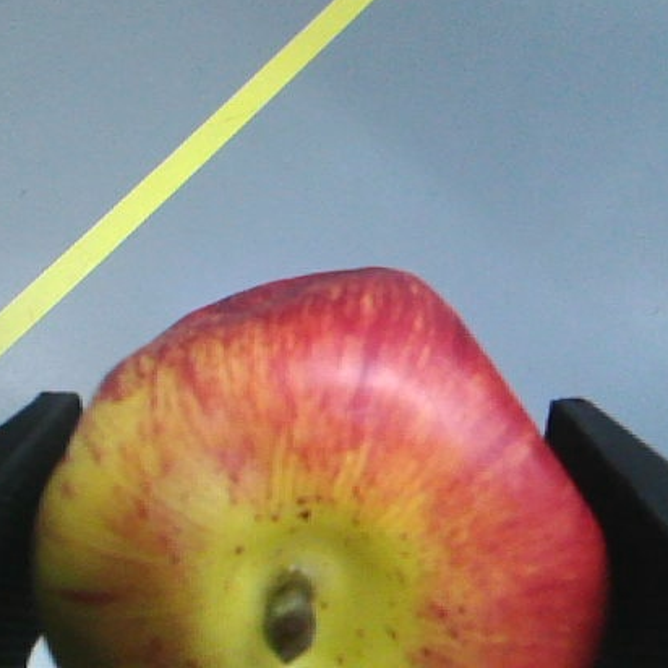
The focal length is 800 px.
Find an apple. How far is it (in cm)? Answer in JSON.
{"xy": [308, 482], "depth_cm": 9.2}
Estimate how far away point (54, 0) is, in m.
1.468
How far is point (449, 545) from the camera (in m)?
0.092
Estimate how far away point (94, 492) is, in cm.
9.2
